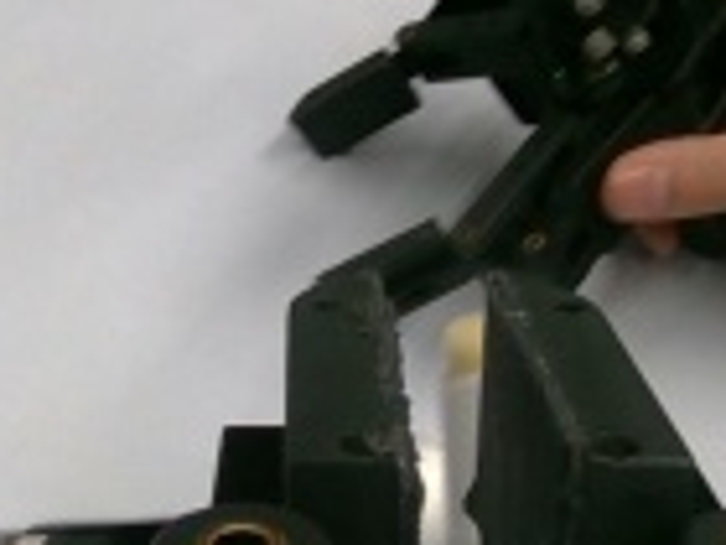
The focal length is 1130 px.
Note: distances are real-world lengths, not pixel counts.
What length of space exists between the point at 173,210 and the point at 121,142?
0.035m

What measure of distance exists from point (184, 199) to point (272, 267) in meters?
0.038

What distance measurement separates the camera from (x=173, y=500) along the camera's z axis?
284 millimetres

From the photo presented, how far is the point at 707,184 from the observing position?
0.292 meters

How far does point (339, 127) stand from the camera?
0.373 metres

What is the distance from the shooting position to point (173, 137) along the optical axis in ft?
1.233

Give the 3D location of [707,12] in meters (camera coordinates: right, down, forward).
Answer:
(0.089, -0.067, 0.295)

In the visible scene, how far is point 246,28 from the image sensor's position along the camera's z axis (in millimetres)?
425

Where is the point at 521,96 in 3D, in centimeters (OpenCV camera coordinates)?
(5.1, -5.7, 36.5)

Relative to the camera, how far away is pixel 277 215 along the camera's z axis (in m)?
0.361

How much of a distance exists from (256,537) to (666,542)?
0.027 m

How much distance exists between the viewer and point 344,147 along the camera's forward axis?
14.93 inches

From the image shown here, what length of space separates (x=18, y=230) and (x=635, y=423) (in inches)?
11.23

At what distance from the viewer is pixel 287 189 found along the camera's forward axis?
369 millimetres

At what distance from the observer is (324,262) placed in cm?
35.0

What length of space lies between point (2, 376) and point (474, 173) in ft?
0.573

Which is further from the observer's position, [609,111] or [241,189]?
[241,189]

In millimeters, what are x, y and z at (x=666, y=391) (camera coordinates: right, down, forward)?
(91, 36, 339)

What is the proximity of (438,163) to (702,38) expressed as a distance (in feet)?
0.395
